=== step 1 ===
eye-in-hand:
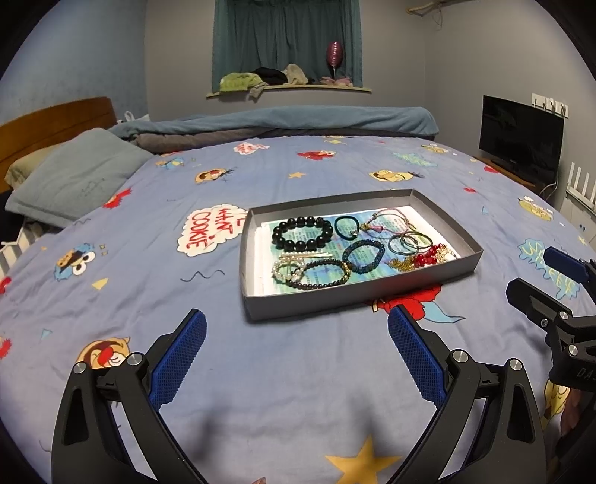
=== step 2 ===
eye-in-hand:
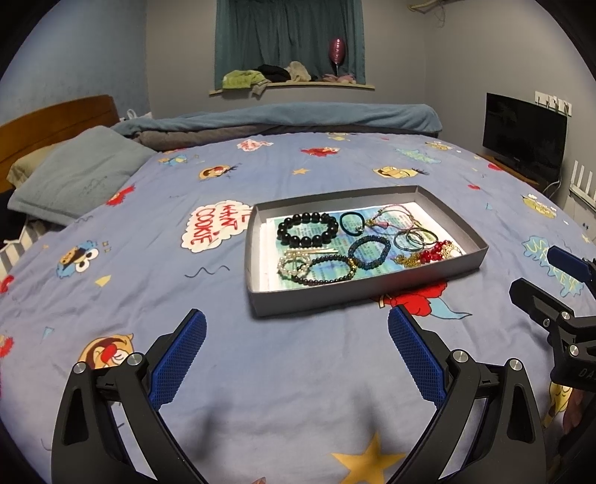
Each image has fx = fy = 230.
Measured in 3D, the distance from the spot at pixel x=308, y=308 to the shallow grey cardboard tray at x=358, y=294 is 5.1 cm.
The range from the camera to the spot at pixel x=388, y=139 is 87.2 cm.
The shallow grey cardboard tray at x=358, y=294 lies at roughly 21.8 cm from the camera.
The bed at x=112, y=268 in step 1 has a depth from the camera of 27.7 cm.
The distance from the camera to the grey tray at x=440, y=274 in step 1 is 22.6 cm.
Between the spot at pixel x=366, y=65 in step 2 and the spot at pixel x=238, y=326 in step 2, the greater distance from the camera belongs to the spot at pixel x=366, y=65 in step 2.
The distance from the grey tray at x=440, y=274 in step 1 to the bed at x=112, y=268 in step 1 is 46.3 cm.
